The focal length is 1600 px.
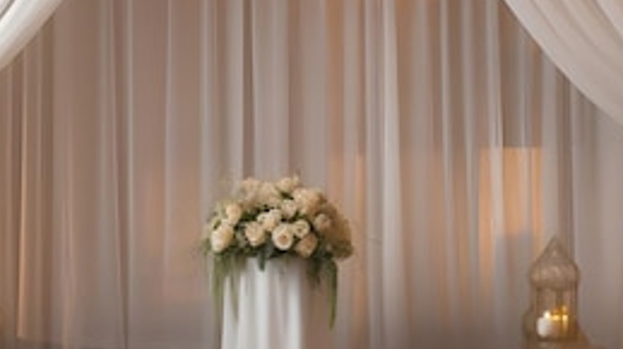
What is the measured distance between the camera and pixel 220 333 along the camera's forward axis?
7007mm

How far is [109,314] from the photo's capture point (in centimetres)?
703

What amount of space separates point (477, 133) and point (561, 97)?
409 mm

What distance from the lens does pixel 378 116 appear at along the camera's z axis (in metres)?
7.13

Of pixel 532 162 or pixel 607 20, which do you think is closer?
pixel 607 20

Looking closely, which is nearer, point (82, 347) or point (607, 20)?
point (607, 20)

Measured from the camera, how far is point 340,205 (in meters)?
7.14

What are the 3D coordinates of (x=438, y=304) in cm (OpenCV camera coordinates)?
(56, 57, 714)

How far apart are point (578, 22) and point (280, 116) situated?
1681 mm

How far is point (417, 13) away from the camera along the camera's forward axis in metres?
7.15

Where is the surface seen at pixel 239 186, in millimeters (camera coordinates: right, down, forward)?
(-281, 47, 6245)

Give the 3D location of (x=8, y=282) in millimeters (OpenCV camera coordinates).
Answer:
(-1331, 475, 7035)

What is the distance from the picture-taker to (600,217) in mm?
7201

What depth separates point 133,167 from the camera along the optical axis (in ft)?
23.2

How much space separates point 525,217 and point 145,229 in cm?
169

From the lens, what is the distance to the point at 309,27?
23.4 ft

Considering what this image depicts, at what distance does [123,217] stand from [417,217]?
4.27ft

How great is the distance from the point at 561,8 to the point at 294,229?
4.16 ft

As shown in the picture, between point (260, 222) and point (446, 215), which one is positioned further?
point (446, 215)

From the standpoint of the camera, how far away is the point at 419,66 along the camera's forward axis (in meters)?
7.13

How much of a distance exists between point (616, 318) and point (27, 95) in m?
2.78
